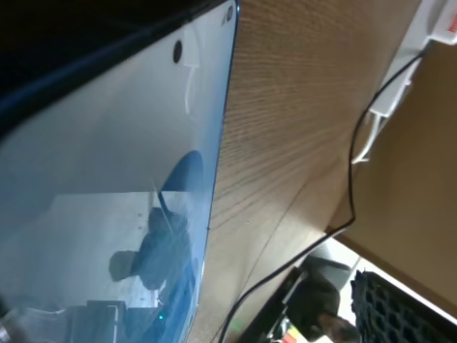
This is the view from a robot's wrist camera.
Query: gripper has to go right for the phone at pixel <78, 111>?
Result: no
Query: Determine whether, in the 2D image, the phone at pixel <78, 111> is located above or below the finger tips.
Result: above
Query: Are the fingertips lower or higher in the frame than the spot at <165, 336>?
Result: higher
